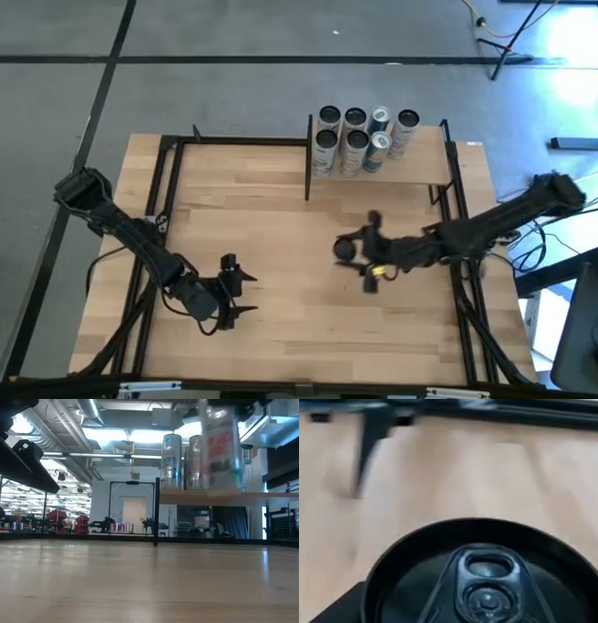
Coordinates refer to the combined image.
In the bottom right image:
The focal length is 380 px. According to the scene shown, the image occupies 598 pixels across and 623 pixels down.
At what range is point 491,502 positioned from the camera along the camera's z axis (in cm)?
48.2

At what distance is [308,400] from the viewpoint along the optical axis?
0.327 metres

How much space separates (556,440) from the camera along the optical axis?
2.042ft

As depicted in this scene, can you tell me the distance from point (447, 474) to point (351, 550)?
180 millimetres

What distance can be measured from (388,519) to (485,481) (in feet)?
0.491

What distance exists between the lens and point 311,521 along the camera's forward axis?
40.7 cm

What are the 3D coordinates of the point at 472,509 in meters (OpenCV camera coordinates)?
(0.029, -0.001, 0.467)

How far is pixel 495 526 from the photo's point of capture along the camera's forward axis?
9.9 centimetres

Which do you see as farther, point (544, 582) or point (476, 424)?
point (476, 424)

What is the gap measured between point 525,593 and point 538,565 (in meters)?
0.012

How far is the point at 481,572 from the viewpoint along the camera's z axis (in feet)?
0.283

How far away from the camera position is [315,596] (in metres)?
0.341

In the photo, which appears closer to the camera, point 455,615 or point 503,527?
point 455,615

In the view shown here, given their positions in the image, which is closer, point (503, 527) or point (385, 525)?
point (503, 527)

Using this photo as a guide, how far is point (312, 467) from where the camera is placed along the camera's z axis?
1.557 ft

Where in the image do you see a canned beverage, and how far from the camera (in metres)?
(490, 622), 0.076 metres

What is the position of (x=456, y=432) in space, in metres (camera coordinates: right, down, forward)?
(0.012, -0.118, 0.592)

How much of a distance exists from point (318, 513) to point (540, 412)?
1.335 feet
